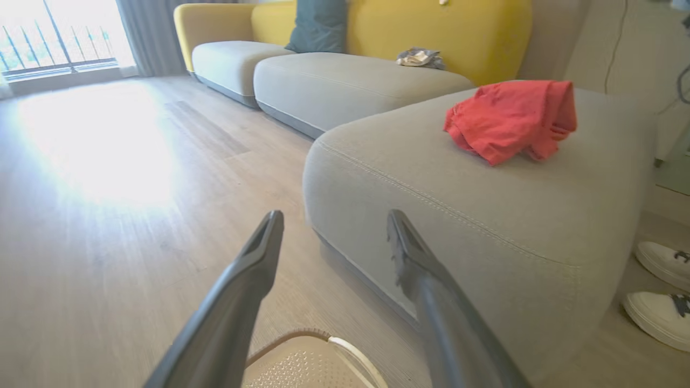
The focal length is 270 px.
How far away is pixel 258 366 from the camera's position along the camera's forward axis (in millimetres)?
377

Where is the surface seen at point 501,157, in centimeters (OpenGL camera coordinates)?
(23.8, 4.4, -39.5)

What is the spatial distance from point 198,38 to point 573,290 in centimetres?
273.5

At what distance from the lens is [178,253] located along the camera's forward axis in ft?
2.362

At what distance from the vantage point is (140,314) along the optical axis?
0.568m

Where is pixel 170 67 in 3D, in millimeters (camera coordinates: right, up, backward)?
(-1802, 1253, -2703)

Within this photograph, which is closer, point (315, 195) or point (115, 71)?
point (315, 195)

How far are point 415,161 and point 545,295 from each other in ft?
0.807

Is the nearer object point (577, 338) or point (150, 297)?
point (577, 338)

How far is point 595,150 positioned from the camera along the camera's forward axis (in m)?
0.465

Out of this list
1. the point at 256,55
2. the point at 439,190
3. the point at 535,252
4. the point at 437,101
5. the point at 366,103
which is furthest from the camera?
the point at 256,55

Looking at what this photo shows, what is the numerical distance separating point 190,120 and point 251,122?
372 mm

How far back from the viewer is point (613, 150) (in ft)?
1.577

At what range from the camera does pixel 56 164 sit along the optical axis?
1116mm

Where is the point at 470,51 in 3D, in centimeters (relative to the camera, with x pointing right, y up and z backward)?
(55.0, 58.7, -112.5)

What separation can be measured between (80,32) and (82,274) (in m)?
2.832

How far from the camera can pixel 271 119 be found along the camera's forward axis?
1599mm

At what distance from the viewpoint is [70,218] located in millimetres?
824

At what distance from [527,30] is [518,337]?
128.7 centimetres

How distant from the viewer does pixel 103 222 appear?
2.657ft

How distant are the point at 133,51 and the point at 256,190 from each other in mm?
2608

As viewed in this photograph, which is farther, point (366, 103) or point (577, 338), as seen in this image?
point (366, 103)

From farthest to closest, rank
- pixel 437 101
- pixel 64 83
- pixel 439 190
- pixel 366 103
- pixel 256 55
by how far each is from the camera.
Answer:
pixel 64 83 → pixel 256 55 → pixel 366 103 → pixel 437 101 → pixel 439 190
